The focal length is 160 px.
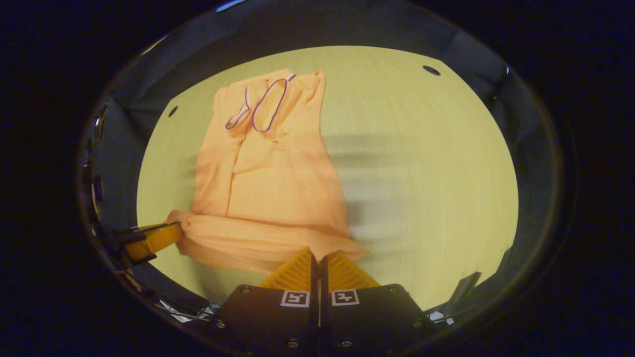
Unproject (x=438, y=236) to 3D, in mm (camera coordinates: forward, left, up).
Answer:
(163, -167, -85)

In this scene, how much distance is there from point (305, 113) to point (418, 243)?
0.913ft

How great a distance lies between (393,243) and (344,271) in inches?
4.21

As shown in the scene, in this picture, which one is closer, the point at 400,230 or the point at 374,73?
the point at 400,230

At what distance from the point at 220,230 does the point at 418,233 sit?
273 mm

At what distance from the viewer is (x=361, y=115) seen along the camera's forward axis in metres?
0.228

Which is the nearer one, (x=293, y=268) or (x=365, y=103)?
(x=293, y=268)

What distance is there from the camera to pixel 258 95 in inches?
10.57

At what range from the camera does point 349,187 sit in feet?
0.660

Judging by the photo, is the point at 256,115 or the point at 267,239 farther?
the point at 256,115

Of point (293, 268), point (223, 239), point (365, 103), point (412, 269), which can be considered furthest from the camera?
point (365, 103)

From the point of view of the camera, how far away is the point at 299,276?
0.302 ft

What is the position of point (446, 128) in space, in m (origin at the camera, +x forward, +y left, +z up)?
(0.201, -0.229, 0.110)

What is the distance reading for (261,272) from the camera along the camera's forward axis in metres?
0.187

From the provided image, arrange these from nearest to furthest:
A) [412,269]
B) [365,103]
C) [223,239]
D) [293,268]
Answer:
1. [293,268]
2. [412,269]
3. [223,239]
4. [365,103]

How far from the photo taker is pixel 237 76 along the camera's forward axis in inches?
12.71

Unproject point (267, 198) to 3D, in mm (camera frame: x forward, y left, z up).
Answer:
(208, 70, -24)

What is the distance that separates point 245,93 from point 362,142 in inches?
11.12

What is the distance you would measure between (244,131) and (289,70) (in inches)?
8.56

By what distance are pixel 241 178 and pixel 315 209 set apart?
0.407 feet

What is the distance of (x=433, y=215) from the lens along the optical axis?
17.2 cm

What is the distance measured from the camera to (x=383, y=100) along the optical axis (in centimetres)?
23.2

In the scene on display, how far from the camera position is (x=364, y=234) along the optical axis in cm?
18.2
